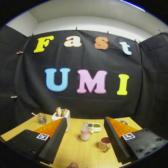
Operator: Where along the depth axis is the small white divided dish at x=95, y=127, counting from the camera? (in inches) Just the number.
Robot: 22.3
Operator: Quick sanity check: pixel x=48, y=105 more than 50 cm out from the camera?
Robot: Yes
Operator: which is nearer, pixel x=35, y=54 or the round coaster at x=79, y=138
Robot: round coaster at x=79, y=138
